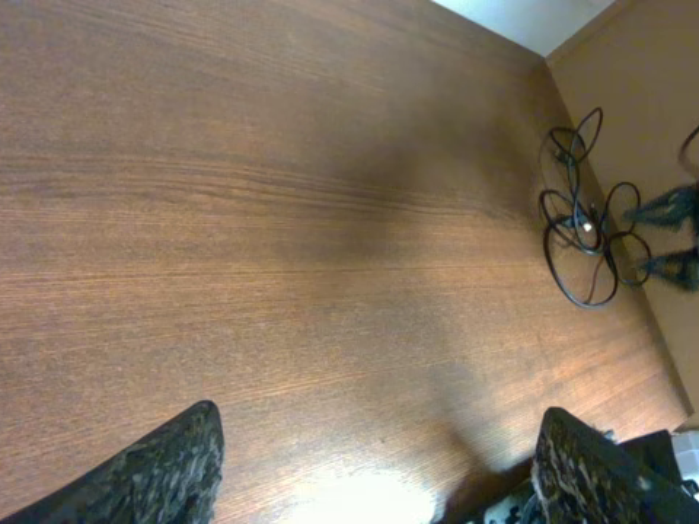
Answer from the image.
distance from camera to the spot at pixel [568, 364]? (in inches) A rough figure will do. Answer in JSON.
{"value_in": 25}
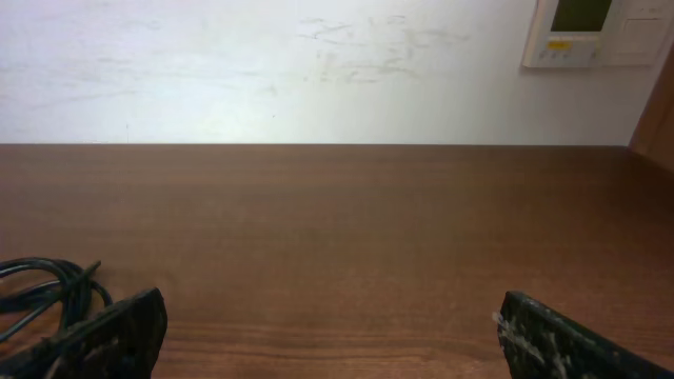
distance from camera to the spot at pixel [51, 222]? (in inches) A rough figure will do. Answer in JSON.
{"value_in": 16}
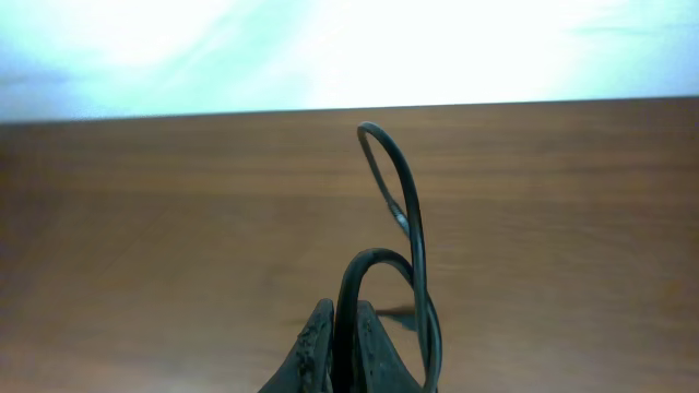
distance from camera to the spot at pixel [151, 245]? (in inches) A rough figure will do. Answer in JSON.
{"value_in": 23}
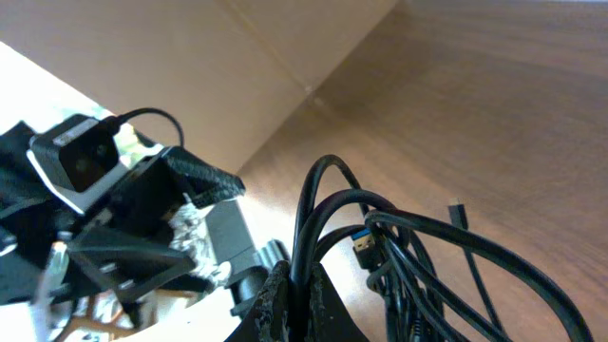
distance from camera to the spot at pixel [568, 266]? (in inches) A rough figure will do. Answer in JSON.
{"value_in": 15}
